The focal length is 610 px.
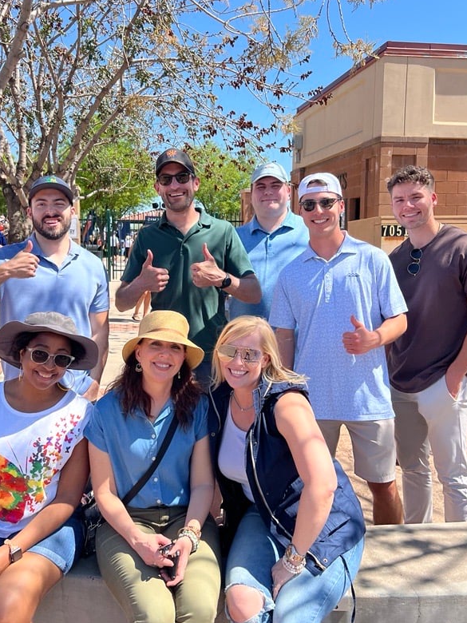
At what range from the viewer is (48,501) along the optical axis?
2401mm

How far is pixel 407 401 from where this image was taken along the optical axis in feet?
10.6

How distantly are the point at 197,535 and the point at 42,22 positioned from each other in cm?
959

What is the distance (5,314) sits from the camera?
293 centimetres

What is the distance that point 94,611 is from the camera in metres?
2.31

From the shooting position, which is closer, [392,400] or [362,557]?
[362,557]

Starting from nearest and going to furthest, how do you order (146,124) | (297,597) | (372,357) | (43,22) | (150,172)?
(297,597) → (372,357) → (43,22) → (146,124) → (150,172)

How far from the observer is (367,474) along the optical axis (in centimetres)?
291

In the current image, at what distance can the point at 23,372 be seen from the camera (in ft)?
8.28

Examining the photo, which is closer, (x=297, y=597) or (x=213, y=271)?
(x=297, y=597)

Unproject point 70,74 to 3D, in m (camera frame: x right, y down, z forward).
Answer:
(-2.59, -3.76, 9.57)

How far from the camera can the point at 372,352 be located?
2.86m

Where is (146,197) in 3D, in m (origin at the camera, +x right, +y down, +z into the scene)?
(-5.97, -7.80, 41.67)

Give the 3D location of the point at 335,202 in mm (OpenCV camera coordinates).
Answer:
(478, -511, 2884)

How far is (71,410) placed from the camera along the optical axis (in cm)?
250

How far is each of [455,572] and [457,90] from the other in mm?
10944

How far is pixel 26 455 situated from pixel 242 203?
16.3 meters

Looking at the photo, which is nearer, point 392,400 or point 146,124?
point 392,400

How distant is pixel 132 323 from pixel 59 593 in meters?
10.0

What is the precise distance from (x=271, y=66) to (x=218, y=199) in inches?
1944

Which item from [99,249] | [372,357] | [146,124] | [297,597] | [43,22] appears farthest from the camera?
[99,249]

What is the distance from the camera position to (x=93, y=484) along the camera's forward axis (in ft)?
7.84

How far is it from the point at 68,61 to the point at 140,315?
5.21 meters
